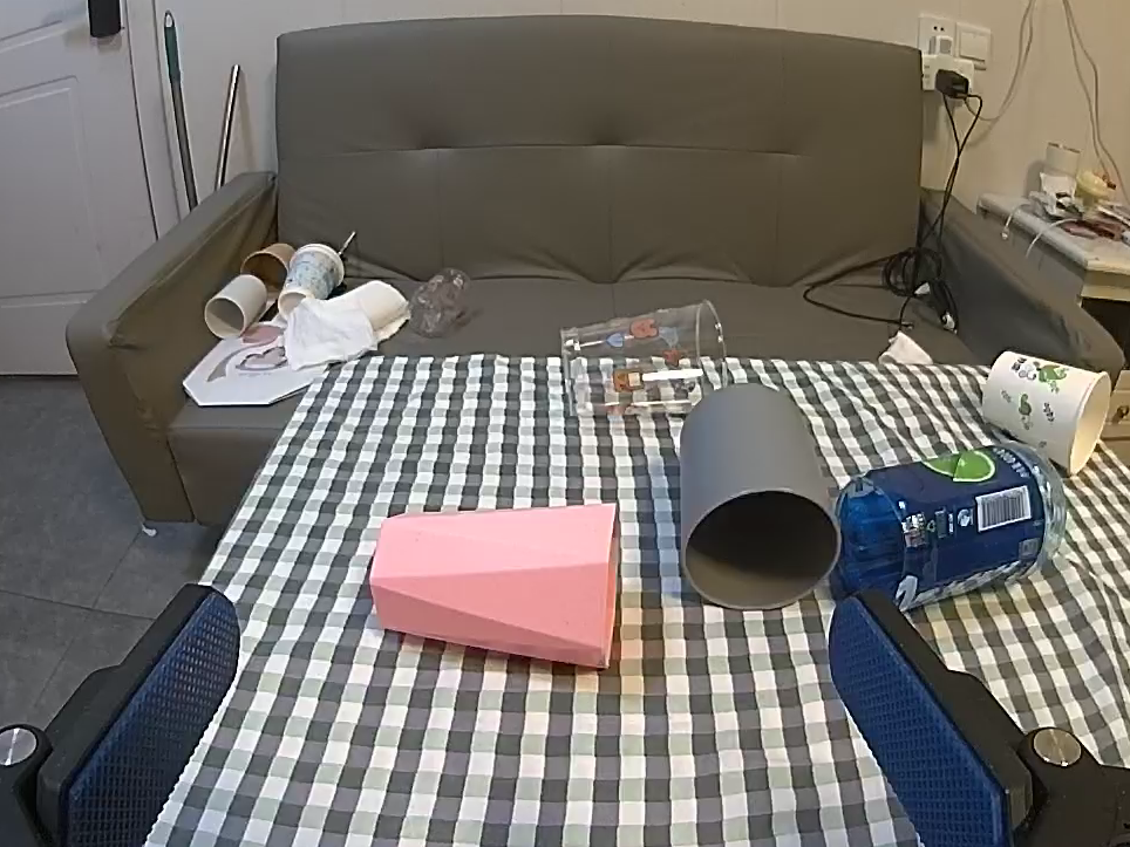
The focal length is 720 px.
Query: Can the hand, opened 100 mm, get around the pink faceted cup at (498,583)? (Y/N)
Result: Y
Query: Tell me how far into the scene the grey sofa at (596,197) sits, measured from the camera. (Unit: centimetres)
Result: around 117.1 cm
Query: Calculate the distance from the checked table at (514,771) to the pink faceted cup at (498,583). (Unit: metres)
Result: around 0.073 m
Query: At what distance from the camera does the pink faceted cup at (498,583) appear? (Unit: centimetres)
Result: around 26.6 cm
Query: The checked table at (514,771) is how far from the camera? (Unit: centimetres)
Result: around 24.1 cm
